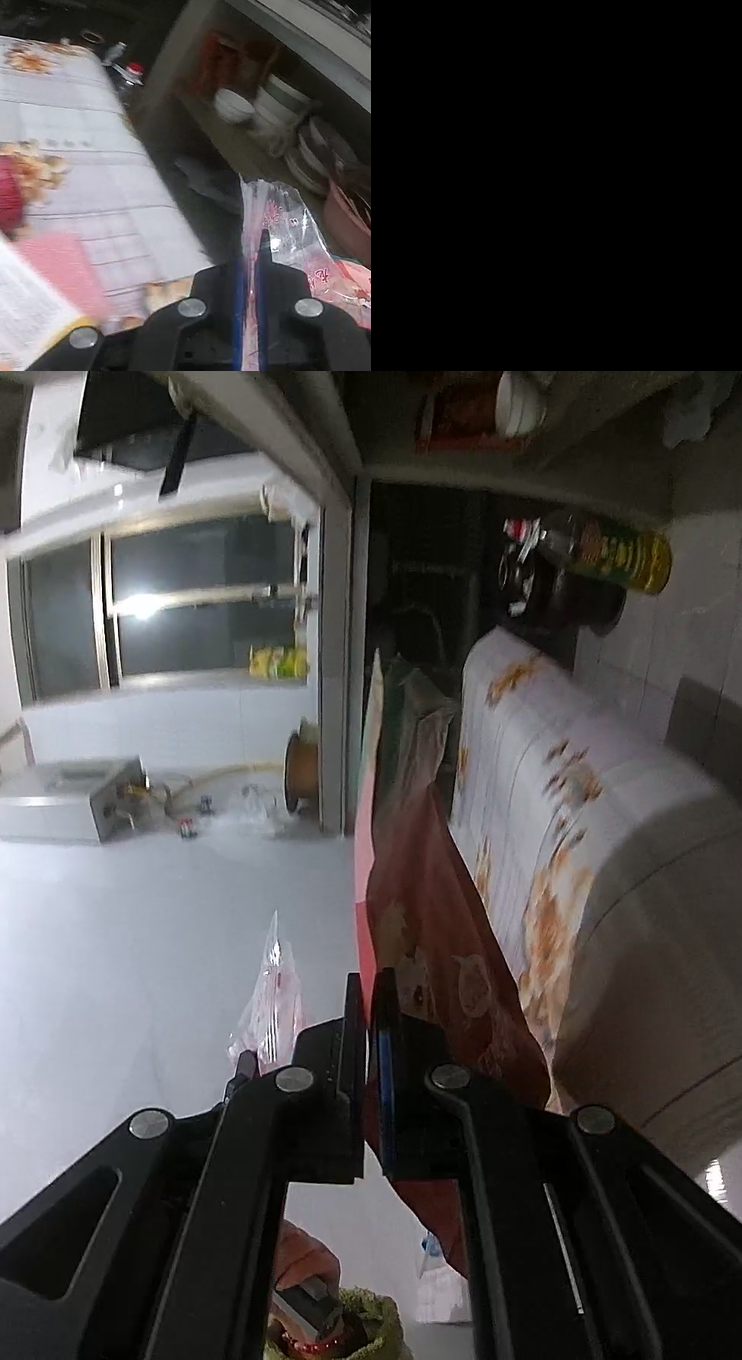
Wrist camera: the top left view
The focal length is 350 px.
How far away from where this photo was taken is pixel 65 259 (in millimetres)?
262

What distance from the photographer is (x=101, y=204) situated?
0.369 m

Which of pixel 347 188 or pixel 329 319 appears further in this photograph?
pixel 347 188

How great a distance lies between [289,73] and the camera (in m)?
1.211

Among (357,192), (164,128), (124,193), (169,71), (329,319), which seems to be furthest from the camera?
(164,128)

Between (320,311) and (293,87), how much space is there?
97.0 cm

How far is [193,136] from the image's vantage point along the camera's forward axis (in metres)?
1.318

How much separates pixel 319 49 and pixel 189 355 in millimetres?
711

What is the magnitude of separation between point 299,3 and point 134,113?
66.1 centimetres

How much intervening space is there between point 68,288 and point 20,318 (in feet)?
0.222

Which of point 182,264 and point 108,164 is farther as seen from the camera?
point 108,164

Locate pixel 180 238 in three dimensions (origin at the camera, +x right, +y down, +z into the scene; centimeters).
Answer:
(-0.7, 5.9, 38.5)

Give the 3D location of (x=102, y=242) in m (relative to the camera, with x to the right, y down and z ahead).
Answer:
(-0.082, 0.056, 0.331)

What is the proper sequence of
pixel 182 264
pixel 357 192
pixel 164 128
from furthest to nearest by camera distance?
pixel 164 128 → pixel 357 192 → pixel 182 264

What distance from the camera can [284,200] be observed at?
0.441 feet

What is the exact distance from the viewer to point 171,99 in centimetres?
114.2

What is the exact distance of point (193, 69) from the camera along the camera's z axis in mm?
1071

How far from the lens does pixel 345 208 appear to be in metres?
0.704

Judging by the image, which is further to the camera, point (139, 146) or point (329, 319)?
point (139, 146)

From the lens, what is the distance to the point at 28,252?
248mm

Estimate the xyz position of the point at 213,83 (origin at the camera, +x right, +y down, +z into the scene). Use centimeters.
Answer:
(8.4, -32.0, 105.7)

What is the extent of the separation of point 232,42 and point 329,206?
618 millimetres
